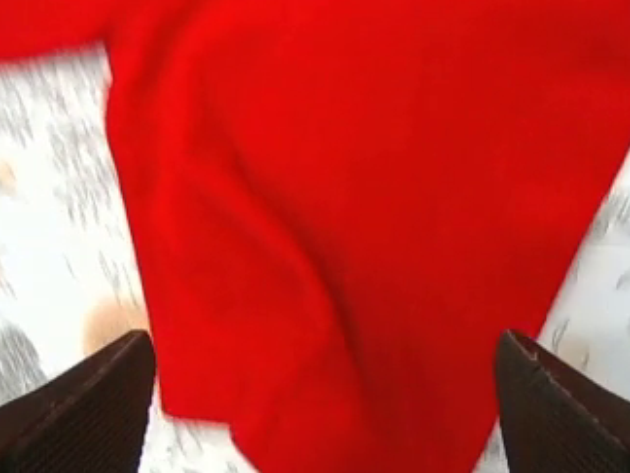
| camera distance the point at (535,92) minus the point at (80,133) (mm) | -71 |
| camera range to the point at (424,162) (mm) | 233 |
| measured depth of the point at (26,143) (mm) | 301 |
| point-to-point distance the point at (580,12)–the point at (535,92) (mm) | 24 |
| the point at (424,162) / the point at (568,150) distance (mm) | 42 |
